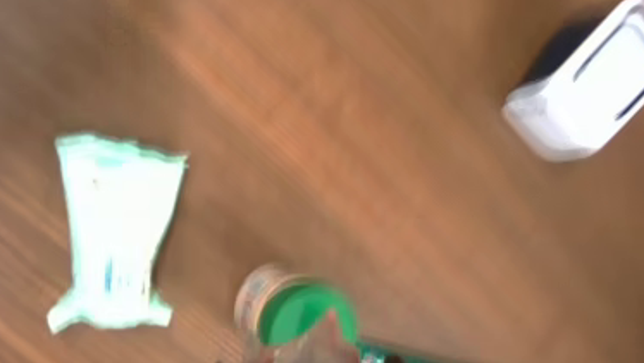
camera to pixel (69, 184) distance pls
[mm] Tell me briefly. It's 370 mm away.
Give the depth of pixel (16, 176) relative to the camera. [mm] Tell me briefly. That's 370 mm.
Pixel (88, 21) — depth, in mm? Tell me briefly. 385 mm from the camera.
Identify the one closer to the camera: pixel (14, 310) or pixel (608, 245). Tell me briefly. Looks like pixel (14, 310).
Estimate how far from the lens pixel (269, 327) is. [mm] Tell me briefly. Estimated at 361 mm.
